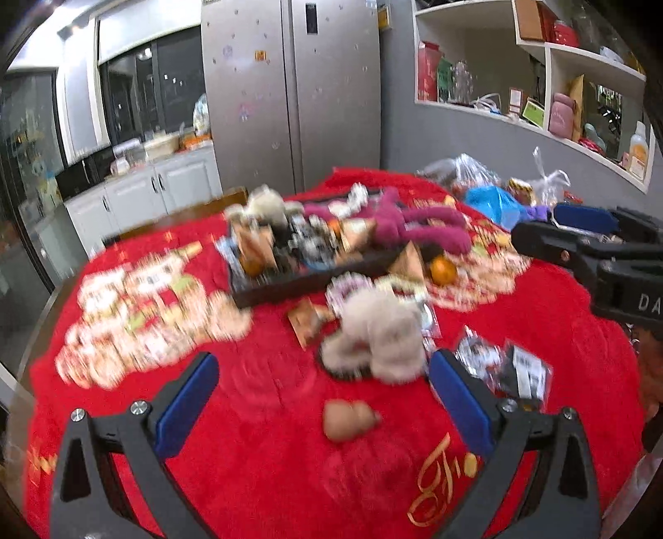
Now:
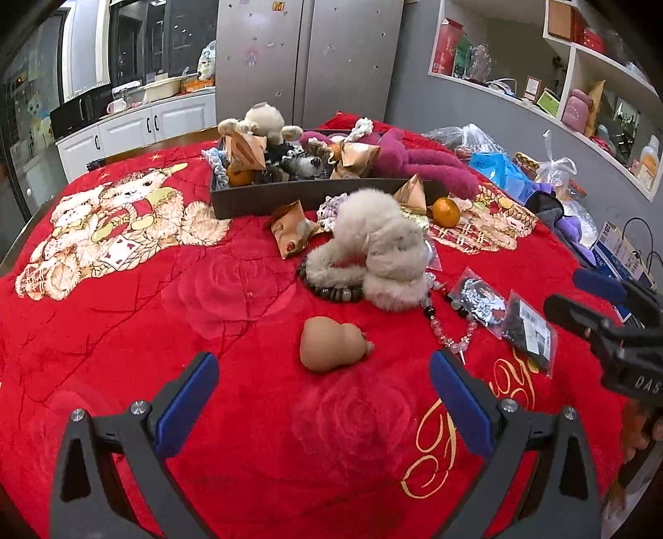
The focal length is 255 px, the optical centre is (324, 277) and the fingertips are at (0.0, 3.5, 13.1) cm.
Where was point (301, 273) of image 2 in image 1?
[319, 360]
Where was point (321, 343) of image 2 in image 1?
[339, 423]
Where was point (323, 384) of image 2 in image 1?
[343, 450]
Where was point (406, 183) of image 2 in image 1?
[404, 251]
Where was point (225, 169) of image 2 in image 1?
[239, 260]
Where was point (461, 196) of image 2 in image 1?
[456, 254]
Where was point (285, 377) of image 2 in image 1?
[314, 448]
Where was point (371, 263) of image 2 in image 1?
[374, 353]
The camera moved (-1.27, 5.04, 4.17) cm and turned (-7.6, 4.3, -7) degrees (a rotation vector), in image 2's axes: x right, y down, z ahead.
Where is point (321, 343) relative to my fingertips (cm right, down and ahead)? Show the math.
Same point in image 1: (339, 423)
Lens distortion: too large to triangulate
Depth by eye ≈ 14.4 cm
Right of the camera = (x - centre x) × depth / focal length = (321 - 324) × 14.4 / 255 = -0.2 cm
Down from the camera = (y - centre y) × depth / focal length = (343 - 277) × 14.4 / 255 = 3.7 cm
Offset = (right, down, depth) - fingertips = (-0.2, 3.7, 14.4) - (0.0, 3.5, 13.1) = (-0.2, 0.2, 1.3) cm
Between the fingers? maybe
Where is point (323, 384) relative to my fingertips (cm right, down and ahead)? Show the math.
Same point in image 1: (343, 450)
Lens distortion: too large to triangulate
Depth by eye ≈ 14.8 cm
Right of the camera ≈ -0.1 cm
Down from the camera ≈ 6.6 cm
Offset = (right, down, depth) - fingertips = (-0.1, 6.6, 14.8) - (0.0, 3.5, 13.1) = (-0.1, 3.1, 1.7) cm
Between the fingers? no
